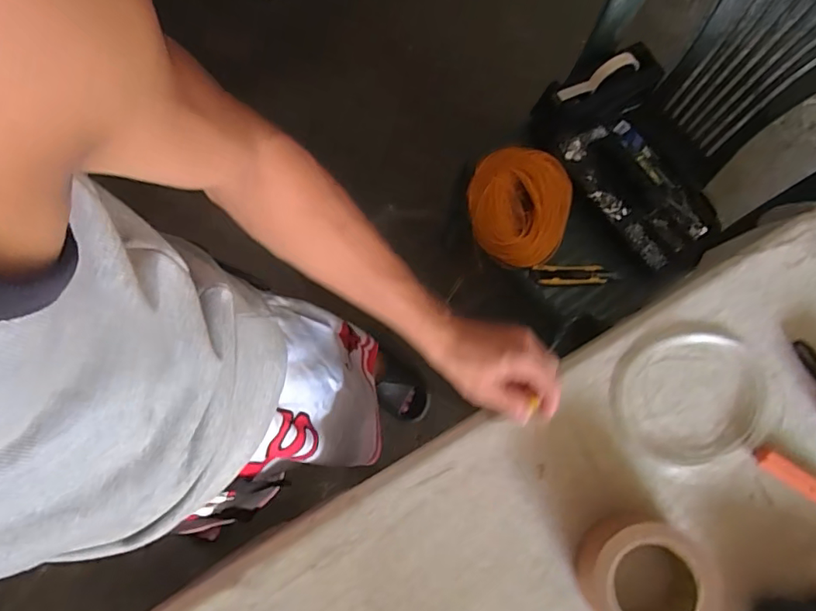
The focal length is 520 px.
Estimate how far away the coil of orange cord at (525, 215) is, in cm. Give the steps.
Edge pixels: (519, 146), (519, 268)
Real size ≈ 21.3 cm
Size in the image = 268 − 146 = 122 px
Distance = focal length × real size ÷ size in the image = 520 × 21.3 ÷ 122 = 90.8 cm
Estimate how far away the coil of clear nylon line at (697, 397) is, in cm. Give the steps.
Edge pixels: (610, 397), (766, 397)
Real size ≈ 16.1 cm
Size in the image = 766 − 610 = 156 px
Distance = focal length × real size ÷ size in the image = 520 × 16.1 ÷ 156 = 53.7 cm
